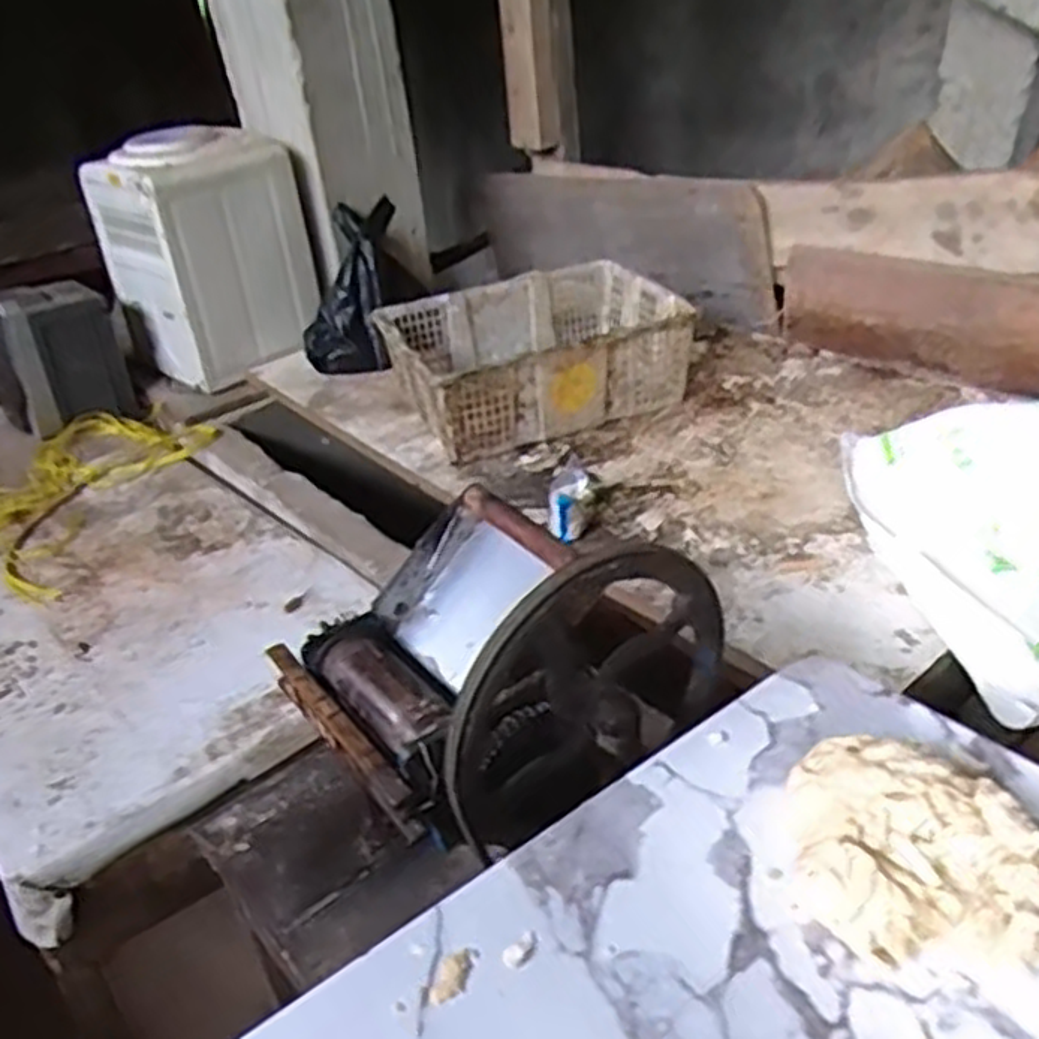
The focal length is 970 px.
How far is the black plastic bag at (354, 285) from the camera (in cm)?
185.3
